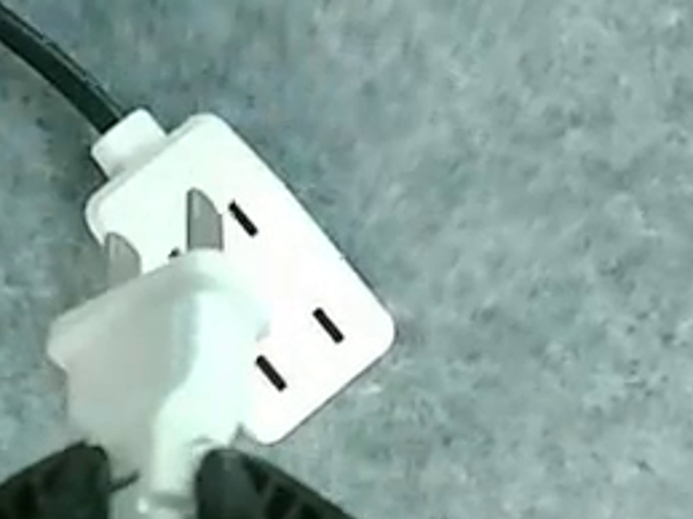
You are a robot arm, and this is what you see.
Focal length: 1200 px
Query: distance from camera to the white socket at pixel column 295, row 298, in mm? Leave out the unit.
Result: 190
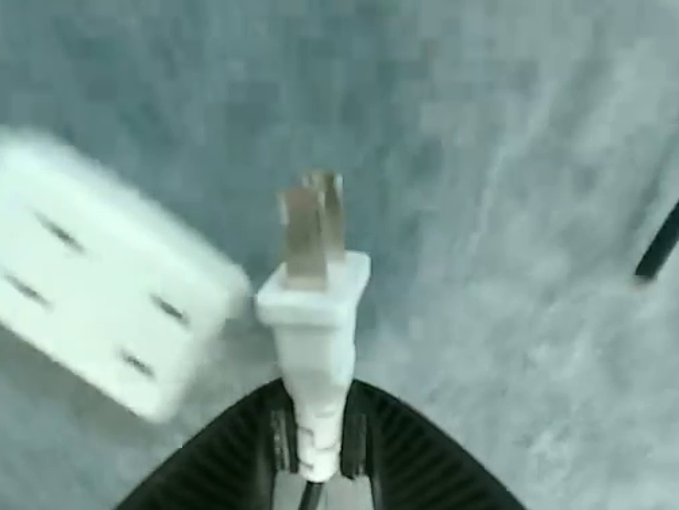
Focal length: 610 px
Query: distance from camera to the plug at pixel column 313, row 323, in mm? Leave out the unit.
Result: 98
